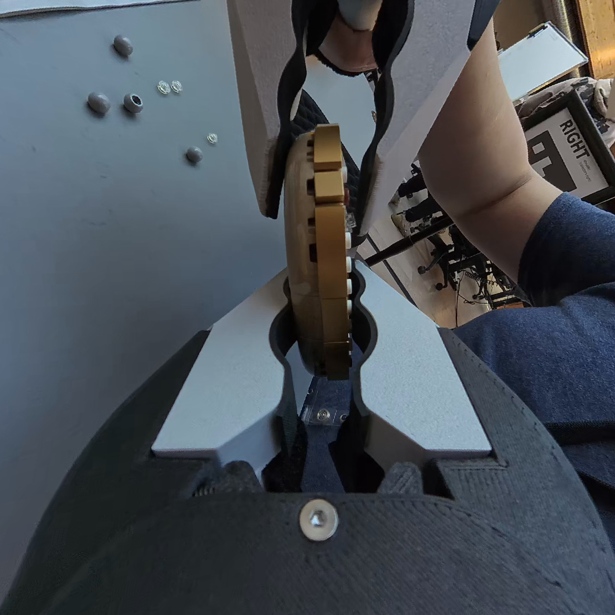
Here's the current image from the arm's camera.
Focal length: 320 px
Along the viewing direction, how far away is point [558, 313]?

252 millimetres

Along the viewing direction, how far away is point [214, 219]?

231 millimetres

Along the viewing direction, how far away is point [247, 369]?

84 millimetres

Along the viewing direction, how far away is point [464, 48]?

91 millimetres

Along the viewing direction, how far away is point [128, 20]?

218 millimetres

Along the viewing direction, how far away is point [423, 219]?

2836 millimetres

